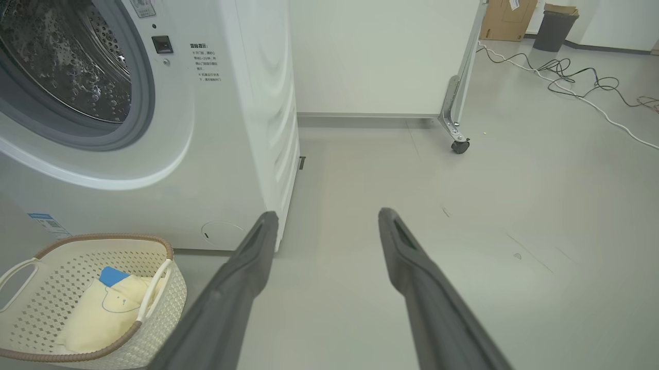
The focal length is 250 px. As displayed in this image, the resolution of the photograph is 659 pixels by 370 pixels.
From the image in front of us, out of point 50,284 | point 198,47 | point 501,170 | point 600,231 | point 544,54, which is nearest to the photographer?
point 198,47

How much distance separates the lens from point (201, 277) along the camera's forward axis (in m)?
0.569

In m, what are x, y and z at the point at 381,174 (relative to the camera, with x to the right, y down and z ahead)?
(0.177, -0.032, 0.846)

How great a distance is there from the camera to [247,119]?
0.374 meters

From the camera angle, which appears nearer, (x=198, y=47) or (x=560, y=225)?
(x=198, y=47)

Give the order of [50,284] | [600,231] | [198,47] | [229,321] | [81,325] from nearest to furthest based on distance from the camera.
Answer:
[229,321] → [198,47] → [81,325] → [50,284] → [600,231]

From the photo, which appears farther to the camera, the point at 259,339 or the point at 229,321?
the point at 259,339

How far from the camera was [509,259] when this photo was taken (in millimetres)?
601

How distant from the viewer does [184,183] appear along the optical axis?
455 mm

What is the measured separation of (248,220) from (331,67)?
651mm

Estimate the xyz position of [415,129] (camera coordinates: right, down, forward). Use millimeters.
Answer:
(366, -232, 1073)

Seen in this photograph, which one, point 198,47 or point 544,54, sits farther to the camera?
point 544,54

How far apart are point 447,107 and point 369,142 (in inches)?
13.25

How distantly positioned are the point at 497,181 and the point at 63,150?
1.091 meters

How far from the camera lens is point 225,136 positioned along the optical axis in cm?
38.7

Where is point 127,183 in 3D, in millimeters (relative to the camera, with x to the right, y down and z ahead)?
(-379, -3, 477)

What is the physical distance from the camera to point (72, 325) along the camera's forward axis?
1.292 ft

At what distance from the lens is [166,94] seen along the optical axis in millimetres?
364

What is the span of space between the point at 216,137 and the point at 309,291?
364 mm

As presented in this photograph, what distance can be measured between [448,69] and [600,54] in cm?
225.6

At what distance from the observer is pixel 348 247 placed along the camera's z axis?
2.066ft

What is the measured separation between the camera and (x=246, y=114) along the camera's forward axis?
0.369 m

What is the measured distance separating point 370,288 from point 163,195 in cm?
45.5
